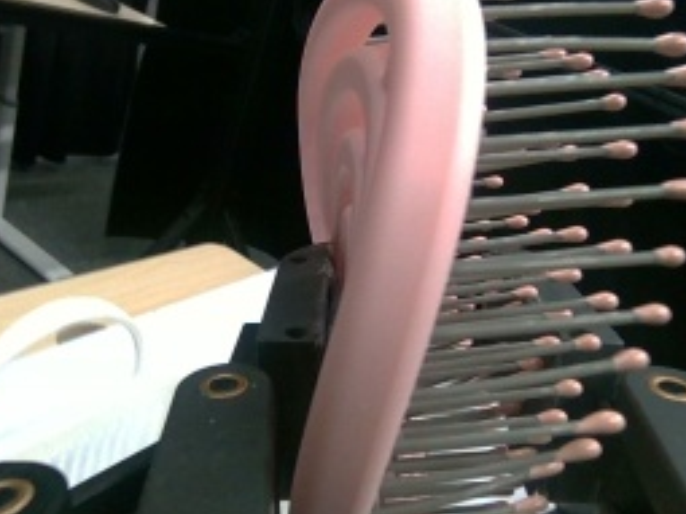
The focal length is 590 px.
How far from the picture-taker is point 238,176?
5.370 feet

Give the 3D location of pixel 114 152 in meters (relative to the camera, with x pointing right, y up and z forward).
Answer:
(-0.966, 0.445, 2.496)

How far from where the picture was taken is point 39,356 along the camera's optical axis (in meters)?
0.42

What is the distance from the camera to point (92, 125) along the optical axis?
2.33 meters

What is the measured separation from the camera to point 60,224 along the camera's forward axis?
6.243ft

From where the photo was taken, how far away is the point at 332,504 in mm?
61

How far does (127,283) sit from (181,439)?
0.54m

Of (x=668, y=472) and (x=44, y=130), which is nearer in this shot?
(x=668, y=472)

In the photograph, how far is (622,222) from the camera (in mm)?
1211

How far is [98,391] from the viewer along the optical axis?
0.41 meters

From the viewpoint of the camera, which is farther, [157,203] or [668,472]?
[157,203]

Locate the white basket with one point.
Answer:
[39,348]

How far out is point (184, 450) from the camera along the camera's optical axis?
0.200 feet

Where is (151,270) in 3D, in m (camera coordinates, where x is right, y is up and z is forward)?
(-0.195, -0.014, 0.603)

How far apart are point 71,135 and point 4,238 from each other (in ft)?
2.34

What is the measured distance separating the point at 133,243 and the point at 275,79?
2.553 feet

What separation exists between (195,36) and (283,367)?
1462 mm

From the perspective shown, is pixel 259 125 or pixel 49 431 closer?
pixel 49 431
